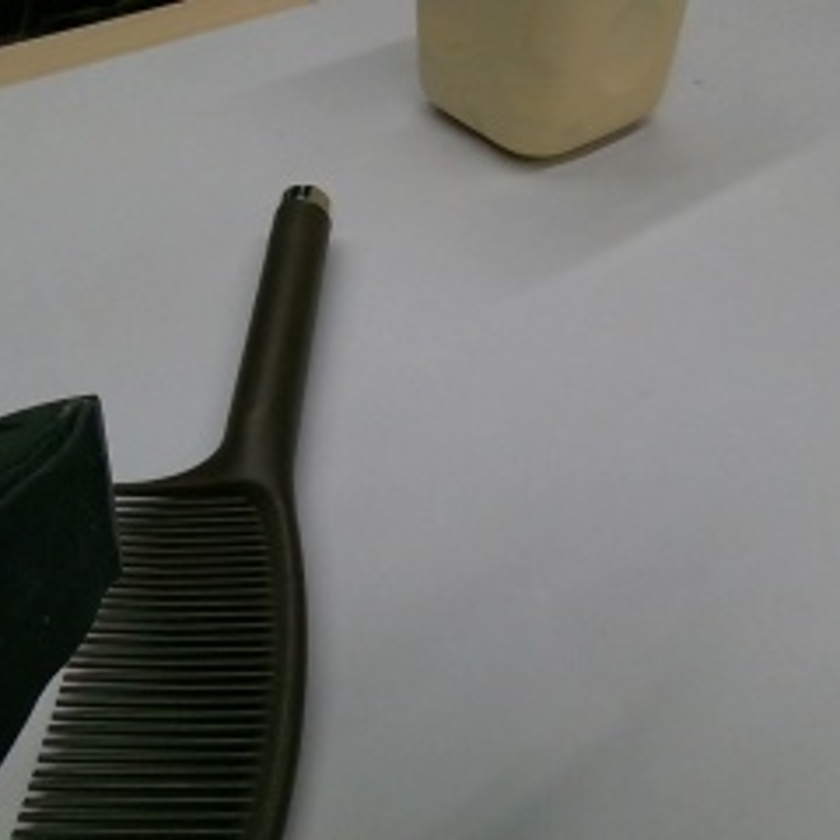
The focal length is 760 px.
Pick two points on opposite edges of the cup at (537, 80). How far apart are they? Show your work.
Actual size ≈ 9.6 cm
Opposite edges: (421, 80), (666, 80)
Size in the image = 666 - 421 = 245 px
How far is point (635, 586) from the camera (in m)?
0.176
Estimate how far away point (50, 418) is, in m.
0.085
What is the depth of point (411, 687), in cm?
16.0
